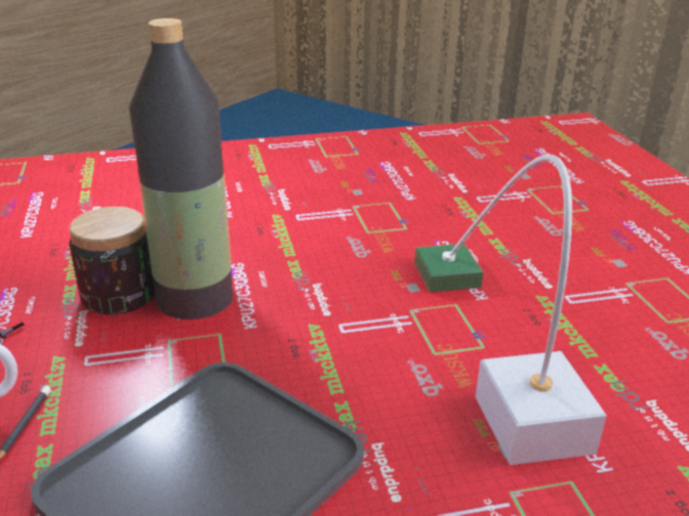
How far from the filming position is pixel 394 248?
950 mm

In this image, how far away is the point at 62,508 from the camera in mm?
578

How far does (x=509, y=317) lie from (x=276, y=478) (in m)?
0.34

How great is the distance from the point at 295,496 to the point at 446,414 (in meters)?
0.17

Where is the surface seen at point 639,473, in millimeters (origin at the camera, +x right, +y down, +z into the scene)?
(247, 181, 626)

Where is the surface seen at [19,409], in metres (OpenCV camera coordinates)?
(-0.304, 0.142, 0.680)

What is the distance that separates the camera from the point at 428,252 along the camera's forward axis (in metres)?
0.89

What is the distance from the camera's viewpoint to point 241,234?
3.201 feet

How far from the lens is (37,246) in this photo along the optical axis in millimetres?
944

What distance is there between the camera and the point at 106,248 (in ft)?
2.52

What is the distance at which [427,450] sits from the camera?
0.64 meters

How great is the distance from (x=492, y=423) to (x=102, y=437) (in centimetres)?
34.5

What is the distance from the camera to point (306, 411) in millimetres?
672

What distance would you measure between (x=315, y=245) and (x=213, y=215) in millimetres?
218

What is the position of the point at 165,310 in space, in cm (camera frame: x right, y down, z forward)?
(-19.9, 5.9, 81.2)

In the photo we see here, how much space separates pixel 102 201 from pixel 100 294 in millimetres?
306

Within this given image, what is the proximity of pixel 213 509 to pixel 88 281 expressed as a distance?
12.62 inches

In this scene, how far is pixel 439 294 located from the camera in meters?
0.86
